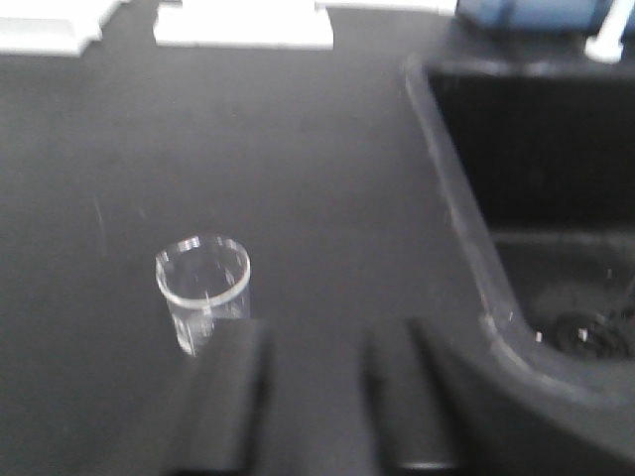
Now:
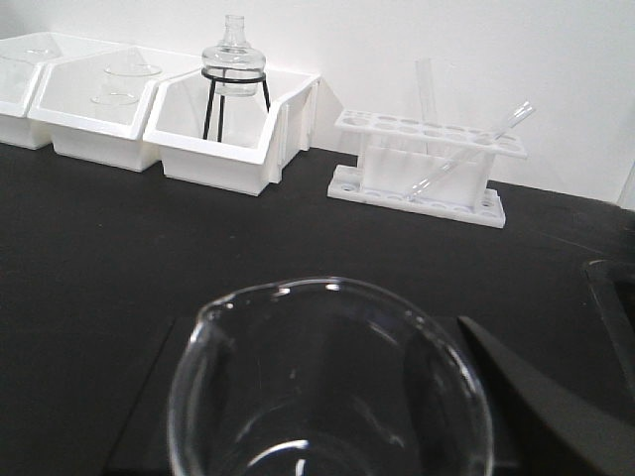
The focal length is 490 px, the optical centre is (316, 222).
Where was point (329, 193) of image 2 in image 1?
[158, 42]
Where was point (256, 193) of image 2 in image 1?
[77, 55]
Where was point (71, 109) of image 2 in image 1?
out of view
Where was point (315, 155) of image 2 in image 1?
[138, 3]
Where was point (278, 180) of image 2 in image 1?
[100, 38]
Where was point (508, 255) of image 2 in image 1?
[337, 70]
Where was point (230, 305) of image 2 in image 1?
on the gripper
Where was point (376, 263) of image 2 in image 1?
[214, 99]
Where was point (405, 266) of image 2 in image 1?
[242, 97]
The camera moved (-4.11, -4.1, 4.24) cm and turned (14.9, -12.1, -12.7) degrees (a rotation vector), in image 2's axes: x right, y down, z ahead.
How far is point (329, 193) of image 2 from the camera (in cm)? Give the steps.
In image 1: (158, 42)
Lens distortion: small
With the camera's turn undone = (158, 42) rotated by (-14.9, 12.1, 12.7) degrees = (298, 164)
Shift in x = 298 - 329 = -31 px
Pixels from centre = 298 - 316 = -18 px
Depth = (focal length · move right - pixels from centre · move ahead) / shift = (490 · (-4.11) - (-18) · 4.24) / (-31) = (-2013.9 - (-76.32)) / (-31) = -1937.58 / (-31) = 62.5 cm
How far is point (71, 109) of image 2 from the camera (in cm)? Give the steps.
In image 1: out of view, so can't triangulate
Depth ≈ 64.0 cm
